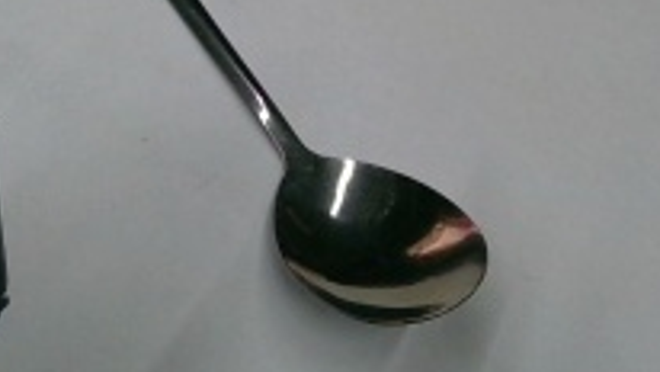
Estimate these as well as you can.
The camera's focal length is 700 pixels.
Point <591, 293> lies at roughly 157 mm from the camera.
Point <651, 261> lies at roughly 164 mm from the camera.
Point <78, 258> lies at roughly 142 mm from the camera.
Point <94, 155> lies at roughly 155 mm from the camera.
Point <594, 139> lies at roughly 181 mm from the camera.
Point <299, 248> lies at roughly 141 mm from the camera.
